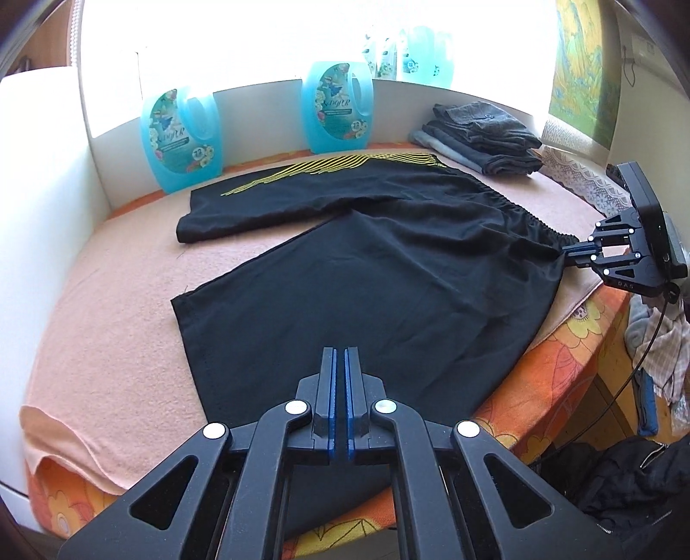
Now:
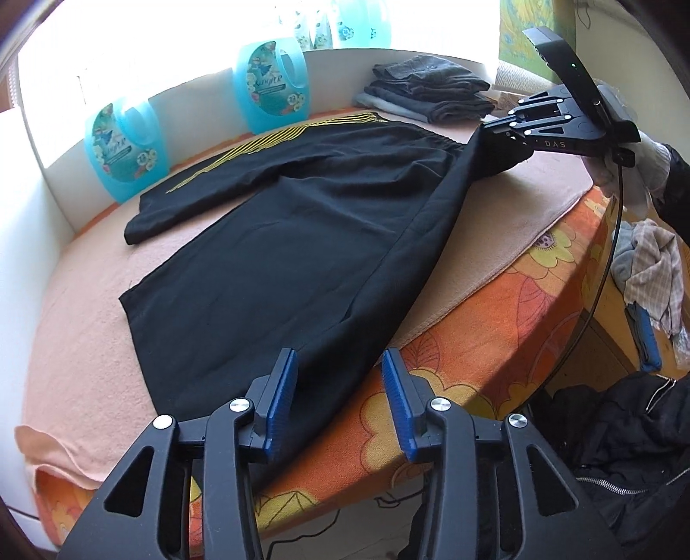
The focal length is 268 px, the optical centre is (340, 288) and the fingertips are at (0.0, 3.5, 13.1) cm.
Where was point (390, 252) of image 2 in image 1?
[456, 312]
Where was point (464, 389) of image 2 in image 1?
[508, 438]
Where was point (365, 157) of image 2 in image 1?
[431, 205]
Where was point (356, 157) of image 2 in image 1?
[423, 203]
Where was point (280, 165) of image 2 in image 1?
[353, 198]
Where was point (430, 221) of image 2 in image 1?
[491, 286]
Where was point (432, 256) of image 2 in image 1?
[491, 320]
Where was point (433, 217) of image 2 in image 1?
[494, 283]
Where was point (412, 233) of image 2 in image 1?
[476, 296]
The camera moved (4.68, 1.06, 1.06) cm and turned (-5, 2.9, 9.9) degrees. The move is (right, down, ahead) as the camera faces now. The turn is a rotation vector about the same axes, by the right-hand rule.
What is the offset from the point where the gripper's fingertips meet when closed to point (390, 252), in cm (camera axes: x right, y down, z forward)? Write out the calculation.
Same point in image 1: (456, 312)
Lens distortion: too large to triangulate
Depth: about 17.0 cm
Right of the camera = (x - centre x) * depth / focal length = (390 - 340) * 17.0 / 268 = 3.2 cm
Down from the camera = (y - centre y) * depth / focal length = (252 - 288) * 17.0 / 268 = -2.3 cm
From the fingertips = (right, down, depth) - fingertips = (3.2, -2.3, 17.0) - (0.0, 3.5, 13.1) = (3.2, -5.8, 3.9) cm
Would closing now pinch that exact spot? no
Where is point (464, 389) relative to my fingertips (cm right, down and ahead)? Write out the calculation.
Same point in image 1: (508, 438)
Lens distortion: too large to triangulate
Depth: about 12.8 cm
Right of the camera: about 6.7 cm
Down from the camera: about 5.5 cm
From the fingertips = (right, down, depth) - fingertips = (6.7, 5.5, 12.8) - (0.0, 3.5, 13.1) = (6.7, 2.0, -0.3) cm
Would closing now pinch that exact spot? no
